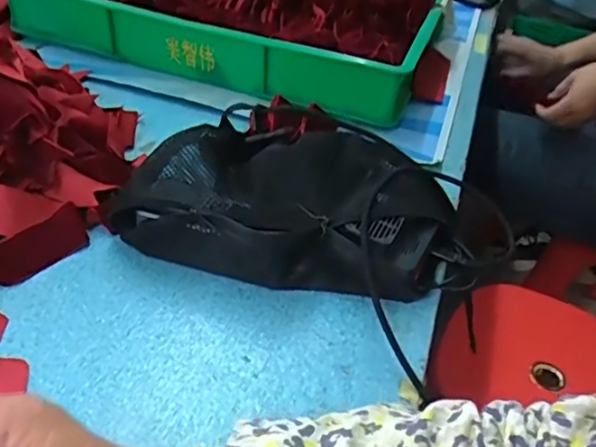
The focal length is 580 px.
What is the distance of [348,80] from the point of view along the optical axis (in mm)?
649

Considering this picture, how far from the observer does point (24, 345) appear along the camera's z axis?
0.421 m

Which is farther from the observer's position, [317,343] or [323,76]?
[323,76]

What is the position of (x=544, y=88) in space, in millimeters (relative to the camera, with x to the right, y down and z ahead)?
(444, -243, 1053)

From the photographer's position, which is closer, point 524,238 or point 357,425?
point 357,425

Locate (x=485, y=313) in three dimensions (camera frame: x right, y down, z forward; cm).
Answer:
(29.4, 14.1, 91.4)

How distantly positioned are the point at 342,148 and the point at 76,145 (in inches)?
9.83

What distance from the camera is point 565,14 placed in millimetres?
1652

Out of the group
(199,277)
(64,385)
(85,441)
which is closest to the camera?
(85,441)

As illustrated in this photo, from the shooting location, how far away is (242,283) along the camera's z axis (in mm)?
483

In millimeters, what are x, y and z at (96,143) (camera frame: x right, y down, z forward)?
(-193, -77, 560)

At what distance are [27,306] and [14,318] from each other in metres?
0.013

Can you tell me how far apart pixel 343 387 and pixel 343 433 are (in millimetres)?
94

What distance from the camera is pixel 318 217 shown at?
47.2 cm

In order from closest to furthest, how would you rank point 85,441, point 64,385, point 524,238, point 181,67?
point 85,441
point 64,385
point 181,67
point 524,238

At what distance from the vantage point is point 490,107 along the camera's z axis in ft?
3.696

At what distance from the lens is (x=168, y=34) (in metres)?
0.717

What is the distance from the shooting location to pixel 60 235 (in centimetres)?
49.5

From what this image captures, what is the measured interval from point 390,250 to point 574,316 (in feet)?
1.796

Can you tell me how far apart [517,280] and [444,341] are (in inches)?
18.58

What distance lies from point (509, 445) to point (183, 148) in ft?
1.119

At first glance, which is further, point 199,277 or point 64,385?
point 199,277

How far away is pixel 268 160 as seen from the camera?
506mm
